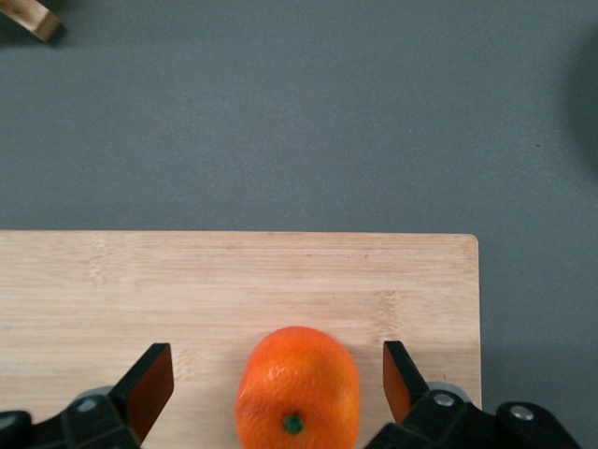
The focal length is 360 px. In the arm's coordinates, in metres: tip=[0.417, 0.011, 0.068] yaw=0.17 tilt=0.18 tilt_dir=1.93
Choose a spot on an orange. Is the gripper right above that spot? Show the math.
Orange: pixel (299, 393)
Going straight down, the gripper lands at: (279, 363)
Gap right in the picture ~ 0.009 m
Gap up in the picture ~ -0.011 m
Picture right, in the arm's axes = (cos(yaw), sin(yaw)) = (cos(0.17), sin(0.17)) = (0.986, 0.169)
Picture up, in the arm's axes = (-sin(yaw), cos(yaw)) = (-0.169, 0.986)
Move = gap right * picture right + gap up * picture up = 0.009 * (0.986, 0.169) + (-0.011) * (-0.169, 0.986) = (0.011, -0.009) m
Target = tip + move = (0.417, 0.011) + (0.011, -0.009) = (0.428, 0.002) m
Distance to move = sqrt(0.011**2 + (-0.009)**2) = 0.014 m
Lined up (within 0.02 m)? 0.014 < 0.02, so yes
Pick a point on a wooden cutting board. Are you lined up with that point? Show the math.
Wooden cutting board: pixel (234, 281)
Going straight down, the gripper lands at: (279, 363)
Gap right in the picture ~ -0.033 m
Gap up in the picture ~ 0.036 m
Picture right, in the arm's axes = (cos(yaw), sin(yaw)) = (cos(0.17), sin(0.17)) = (0.986, 0.169)
Picture up, in the arm's axes = (-sin(yaw), cos(yaw)) = (-0.169, 0.986)
Move = gap right * picture right + gap up * picture up = -0.033 * (0.986, 0.169) + 0.036 * (-0.169, 0.986) = (-0.039, 0.030) m
Target = tip + move = (0.417, 0.011) + (-0.039, 0.030) = (0.378, 0.041) m
Distance to move = sqrt((-0.039)**2 + 0.030**2) = 0.049 m
Lined up (within 0.02 m)? 0.049 >= 0.02, so no
